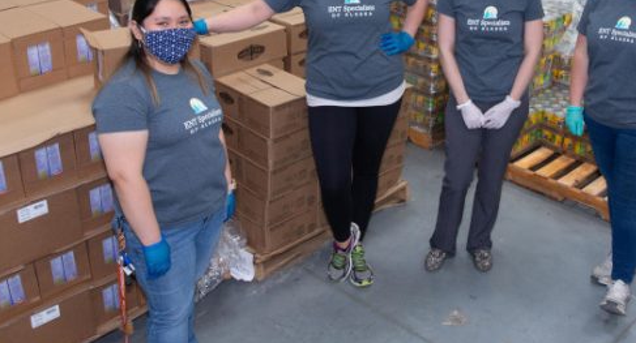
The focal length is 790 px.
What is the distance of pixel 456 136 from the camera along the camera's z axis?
400 cm

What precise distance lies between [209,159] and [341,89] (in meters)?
0.98

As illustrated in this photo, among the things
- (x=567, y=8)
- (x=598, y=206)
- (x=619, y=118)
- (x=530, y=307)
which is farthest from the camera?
(x=567, y=8)

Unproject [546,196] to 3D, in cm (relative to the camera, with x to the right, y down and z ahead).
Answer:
(154, 17, 518)

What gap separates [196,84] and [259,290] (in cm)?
169

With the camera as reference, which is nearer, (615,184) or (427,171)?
(615,184)

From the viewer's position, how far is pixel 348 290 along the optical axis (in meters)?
4.33

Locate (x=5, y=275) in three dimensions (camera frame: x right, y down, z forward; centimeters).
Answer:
(-126, 42, 354)

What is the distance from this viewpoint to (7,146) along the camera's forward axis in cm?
339

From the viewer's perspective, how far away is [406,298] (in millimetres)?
4236

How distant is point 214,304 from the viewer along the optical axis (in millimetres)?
4278

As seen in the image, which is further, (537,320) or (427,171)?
(427,171)

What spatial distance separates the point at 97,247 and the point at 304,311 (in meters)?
1.06

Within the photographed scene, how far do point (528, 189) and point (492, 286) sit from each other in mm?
1217

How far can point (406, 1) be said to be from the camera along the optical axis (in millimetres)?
3933

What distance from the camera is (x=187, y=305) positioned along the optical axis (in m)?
3.20

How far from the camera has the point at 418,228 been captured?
16.0ft

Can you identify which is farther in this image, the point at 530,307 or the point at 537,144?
the point at 537,144

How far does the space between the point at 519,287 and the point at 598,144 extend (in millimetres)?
1014

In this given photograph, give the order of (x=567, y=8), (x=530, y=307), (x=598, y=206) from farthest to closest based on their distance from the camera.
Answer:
(x=567, y=8), (x=598, y=206), (x=530, y=307)

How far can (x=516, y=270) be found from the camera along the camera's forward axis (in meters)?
4.41

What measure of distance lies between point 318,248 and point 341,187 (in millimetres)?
785

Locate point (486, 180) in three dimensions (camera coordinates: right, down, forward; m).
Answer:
(0.91, 0.05, 4.18)
